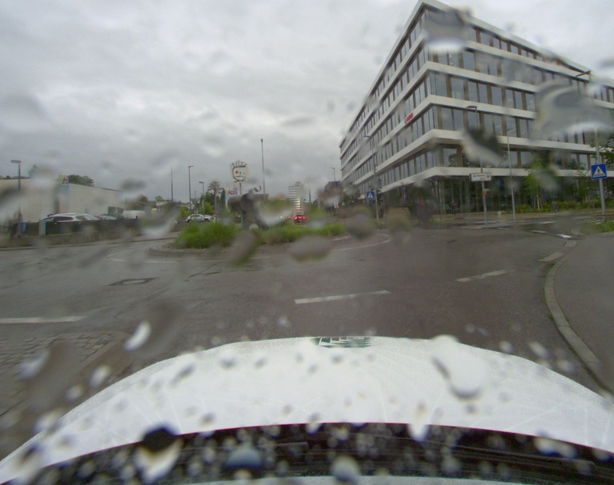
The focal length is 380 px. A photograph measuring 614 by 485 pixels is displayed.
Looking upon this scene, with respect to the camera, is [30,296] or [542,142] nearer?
[30,296]

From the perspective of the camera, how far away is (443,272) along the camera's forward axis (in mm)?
7584

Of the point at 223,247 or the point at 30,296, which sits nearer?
the point at 30,296

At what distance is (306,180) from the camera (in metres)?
17.8

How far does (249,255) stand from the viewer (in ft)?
44.2

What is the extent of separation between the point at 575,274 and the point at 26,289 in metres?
11.0

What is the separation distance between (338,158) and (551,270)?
2789cm

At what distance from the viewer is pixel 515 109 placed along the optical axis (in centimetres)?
4990

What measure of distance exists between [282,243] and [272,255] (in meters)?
2.16

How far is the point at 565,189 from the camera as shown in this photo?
736 inches

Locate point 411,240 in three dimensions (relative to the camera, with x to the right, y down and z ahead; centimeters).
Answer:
(421, -10, 1487)

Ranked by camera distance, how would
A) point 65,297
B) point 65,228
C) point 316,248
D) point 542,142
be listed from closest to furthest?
1. point 65,297
2. point 316,248
3. point 65,228
4. point 542,142

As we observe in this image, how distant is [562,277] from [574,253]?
3353 mm

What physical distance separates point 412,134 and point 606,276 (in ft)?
163

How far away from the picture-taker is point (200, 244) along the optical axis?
15486 mm

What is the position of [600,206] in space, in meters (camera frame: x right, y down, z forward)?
(35.08, -4.18, 42.14)

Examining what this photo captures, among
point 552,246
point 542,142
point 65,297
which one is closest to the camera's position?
point 65,297

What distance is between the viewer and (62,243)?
83.8ft

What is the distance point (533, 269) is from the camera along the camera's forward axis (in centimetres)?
716

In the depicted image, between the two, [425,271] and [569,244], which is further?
[569,244]

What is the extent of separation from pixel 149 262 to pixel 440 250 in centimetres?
928

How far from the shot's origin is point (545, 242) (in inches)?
450

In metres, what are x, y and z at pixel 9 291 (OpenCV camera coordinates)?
(-6.26, 0.95, 8.67)
